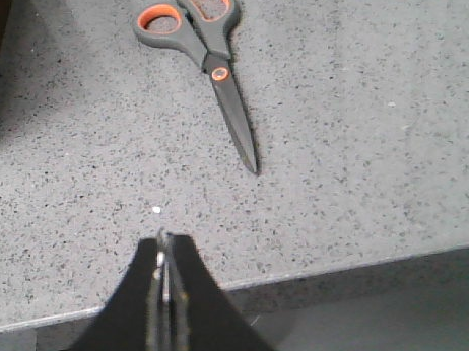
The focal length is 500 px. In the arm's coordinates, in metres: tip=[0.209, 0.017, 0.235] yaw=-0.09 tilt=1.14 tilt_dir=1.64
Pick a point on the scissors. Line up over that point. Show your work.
Scissors: at (199, 36)
Going straight down, the gripper lands: below the picture
Error right in the picture ≈ -0.007 m
Error up in the picture ≈ 0.246 m
Picture right, in the arm's axes = (cos(yaw), sin(yaw)) = (cos(-0.09), sin(-0.09)) = (0.996, -0.090)
Picture up, in the arm's axes = (-sin(yaw), cos(yaw)) = (0.090, 0.996)
Move = error right × picture right + error up × picture up = -0.007 × (0.996, -0.090) + 0.246 × (0.090, 0.996) = (0.015, 0.246) m
Goal = tip + move = (0.209, 0.017) + (0.015, 0.246) = (0.224, 0.263) m
Distance to move = √(0.015² + 0.246²) = 0.246 m
Lined up before moving (within 0.02 m)? 0.246 ≥ 0.02, so no
